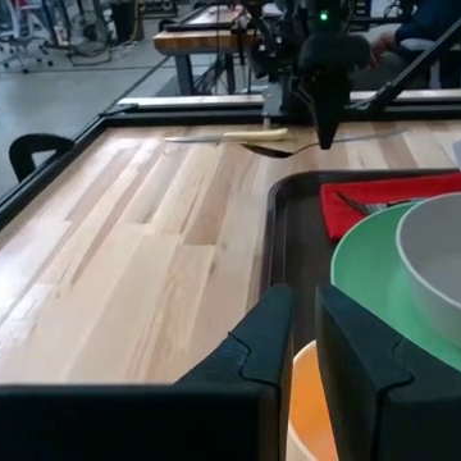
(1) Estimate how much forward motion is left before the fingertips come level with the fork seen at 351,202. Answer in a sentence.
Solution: Counting only the direction the gripper points, the fork seen at 351,202 is ahead of the jaw tips by 397 millimetres.
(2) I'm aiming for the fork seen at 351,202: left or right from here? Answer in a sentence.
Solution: The fork seen at 351,202 is positioned to the gripper's right.
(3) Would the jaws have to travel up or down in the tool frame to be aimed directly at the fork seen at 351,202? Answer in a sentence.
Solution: In the gripper's own frame, pointing straight at the fork seen at 351,202 requires the gripper to move down.
